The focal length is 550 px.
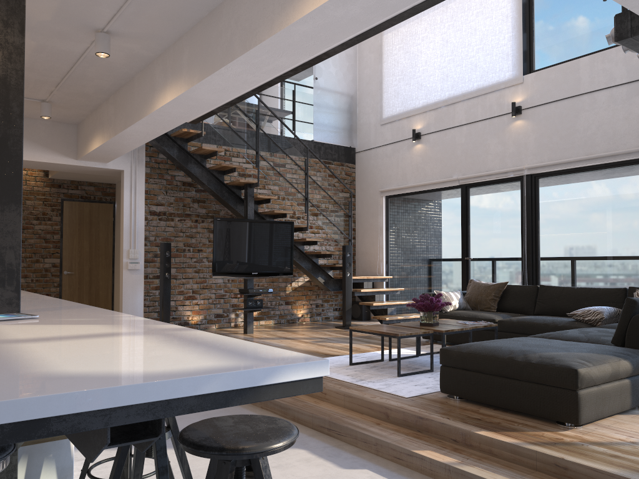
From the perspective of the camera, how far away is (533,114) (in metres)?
6.84

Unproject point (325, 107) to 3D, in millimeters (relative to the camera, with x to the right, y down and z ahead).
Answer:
(98, -2323, 9147)

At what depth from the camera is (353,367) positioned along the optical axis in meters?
4.93

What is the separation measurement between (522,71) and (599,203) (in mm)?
1955

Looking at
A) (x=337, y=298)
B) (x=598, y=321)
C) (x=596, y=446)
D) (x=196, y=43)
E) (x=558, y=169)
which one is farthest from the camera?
(x=337, y=298)

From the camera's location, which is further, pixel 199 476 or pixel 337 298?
pixel 337 298

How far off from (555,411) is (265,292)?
15.0 feet

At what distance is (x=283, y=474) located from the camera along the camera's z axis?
2.94 meters

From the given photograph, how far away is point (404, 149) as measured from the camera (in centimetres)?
863

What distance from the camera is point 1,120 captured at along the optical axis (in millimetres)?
2328

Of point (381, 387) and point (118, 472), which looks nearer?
point (118, 472)

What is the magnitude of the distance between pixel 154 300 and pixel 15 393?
678cm

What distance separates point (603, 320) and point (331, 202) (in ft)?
13.3

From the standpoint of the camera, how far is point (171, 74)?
4.39 m

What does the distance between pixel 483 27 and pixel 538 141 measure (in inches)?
73.4

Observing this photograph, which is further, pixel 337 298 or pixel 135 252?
pixel 337 298

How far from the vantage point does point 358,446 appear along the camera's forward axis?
3.37m

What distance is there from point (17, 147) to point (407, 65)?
283 inches

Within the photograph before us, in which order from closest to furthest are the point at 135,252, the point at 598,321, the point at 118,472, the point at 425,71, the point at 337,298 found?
the point at 118,472 → the point at 598,321 → the point at 135,252 → the point at 425,71 → the point at 337,298

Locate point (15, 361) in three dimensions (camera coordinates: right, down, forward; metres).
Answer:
(-0.65, 0.24, 1.18)

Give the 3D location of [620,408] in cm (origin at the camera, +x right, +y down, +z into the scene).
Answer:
(179, 96, 330)

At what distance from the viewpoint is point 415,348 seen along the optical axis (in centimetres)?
600

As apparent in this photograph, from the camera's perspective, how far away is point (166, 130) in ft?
17.6
